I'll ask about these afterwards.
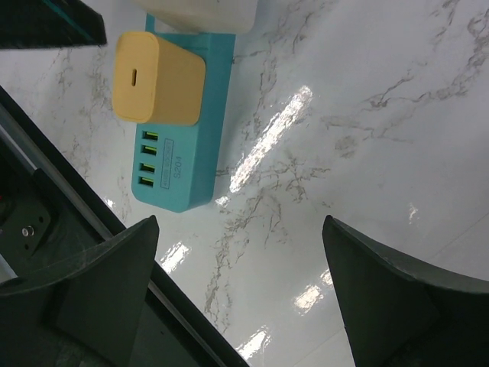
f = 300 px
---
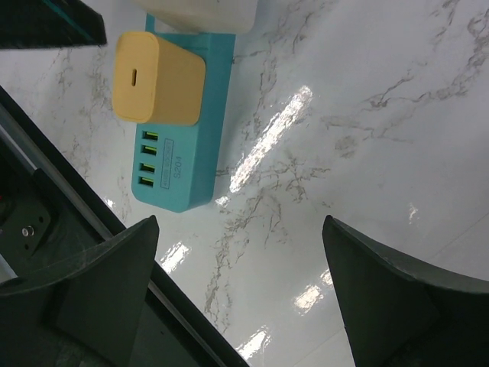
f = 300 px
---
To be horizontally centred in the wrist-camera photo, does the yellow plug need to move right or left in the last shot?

Right

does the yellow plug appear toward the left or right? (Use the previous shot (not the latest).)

Left

